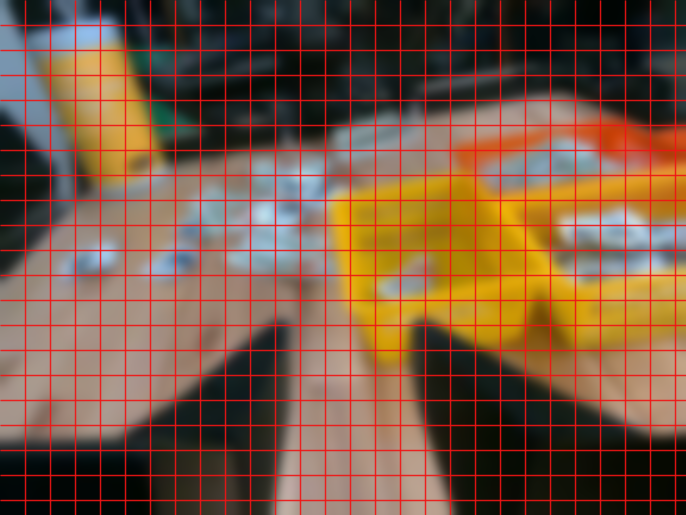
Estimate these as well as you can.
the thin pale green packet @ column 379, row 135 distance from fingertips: 35.8 centimeters
